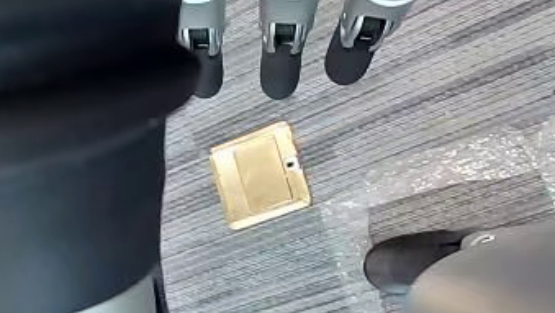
Please work out how wide the brass floor plate at (257, 171) is. Give it in cm. Number only.
Answer: 10.8
Camera-to-brass floor plate at (257, 171) range (cm)? Number only.
Answer: 63.8
